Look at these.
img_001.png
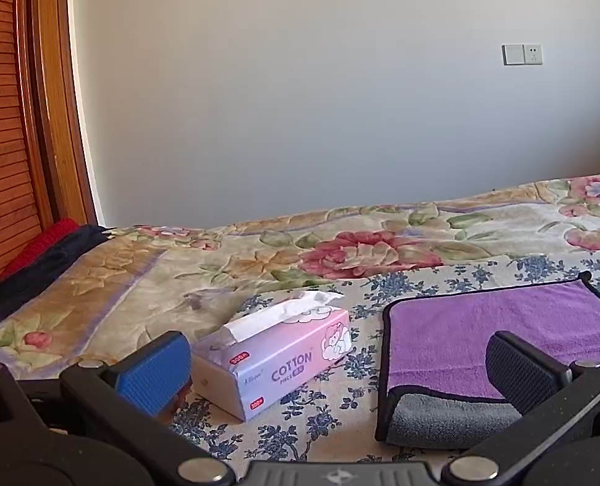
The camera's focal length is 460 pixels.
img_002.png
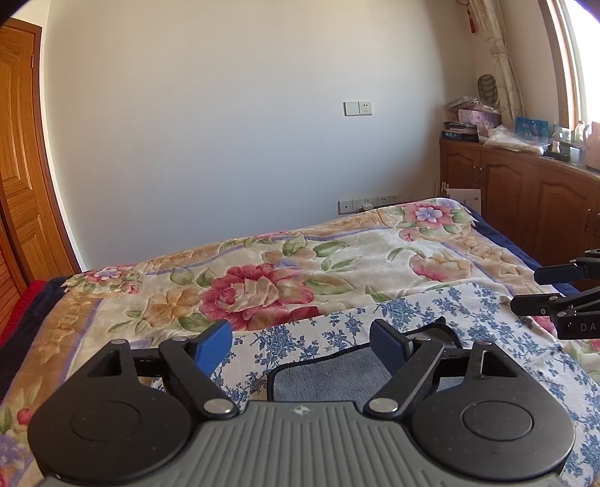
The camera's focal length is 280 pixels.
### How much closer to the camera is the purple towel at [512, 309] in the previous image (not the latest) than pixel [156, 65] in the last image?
22.1 inches

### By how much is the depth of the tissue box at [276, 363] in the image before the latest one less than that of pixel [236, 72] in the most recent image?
31.4 inches

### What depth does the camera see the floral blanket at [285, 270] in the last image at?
27.8 inches

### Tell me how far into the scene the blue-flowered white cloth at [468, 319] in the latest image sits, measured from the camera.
17.0 inches

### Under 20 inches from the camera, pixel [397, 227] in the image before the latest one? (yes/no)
no

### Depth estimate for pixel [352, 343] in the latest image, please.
17.2 inches

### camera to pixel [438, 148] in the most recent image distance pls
62.4 inches

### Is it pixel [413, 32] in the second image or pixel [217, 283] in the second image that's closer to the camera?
pixel [217, 283] in the second image

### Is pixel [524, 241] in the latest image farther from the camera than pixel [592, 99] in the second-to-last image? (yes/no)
no

